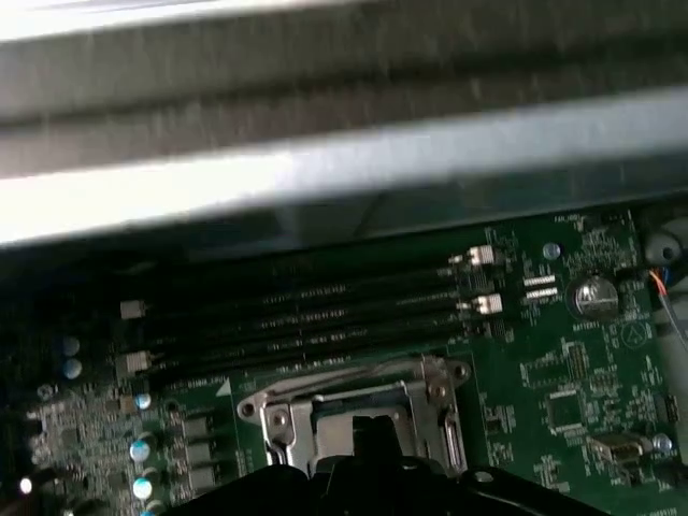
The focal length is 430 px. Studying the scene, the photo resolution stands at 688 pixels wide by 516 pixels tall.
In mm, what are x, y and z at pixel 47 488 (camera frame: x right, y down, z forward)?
(-123, 94, 175)

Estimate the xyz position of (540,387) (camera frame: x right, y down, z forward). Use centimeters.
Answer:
(8.9, 5.6, 19.1)

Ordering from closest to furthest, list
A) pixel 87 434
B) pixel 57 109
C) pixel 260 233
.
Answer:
pixel 57 109 < pixel 260 233 < pixel 87 434

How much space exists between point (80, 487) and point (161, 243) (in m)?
0.113

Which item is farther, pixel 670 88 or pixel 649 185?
pixel 649 185

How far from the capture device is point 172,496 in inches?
6.99

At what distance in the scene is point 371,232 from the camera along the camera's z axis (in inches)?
6.97

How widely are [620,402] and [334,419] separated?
132mm

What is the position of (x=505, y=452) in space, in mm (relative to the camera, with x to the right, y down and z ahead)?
(72, 84, 188)

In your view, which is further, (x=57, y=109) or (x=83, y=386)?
(x=83, y=386)

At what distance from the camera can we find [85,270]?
153 mm

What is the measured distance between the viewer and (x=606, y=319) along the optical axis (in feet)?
0.631

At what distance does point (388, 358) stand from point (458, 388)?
0.035 m

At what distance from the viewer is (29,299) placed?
178 millimetres

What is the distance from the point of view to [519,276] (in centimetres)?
19.4

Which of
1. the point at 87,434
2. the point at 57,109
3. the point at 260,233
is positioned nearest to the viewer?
the point at 57,109

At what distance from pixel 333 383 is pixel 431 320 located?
5.1 cm

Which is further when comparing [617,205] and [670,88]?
[617,205]

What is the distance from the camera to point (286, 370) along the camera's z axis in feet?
0.602

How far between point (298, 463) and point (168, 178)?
16.4cm

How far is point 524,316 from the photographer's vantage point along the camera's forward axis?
19.3cm

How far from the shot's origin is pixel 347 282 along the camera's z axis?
0.187 meters

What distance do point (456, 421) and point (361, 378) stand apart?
4.5 cm
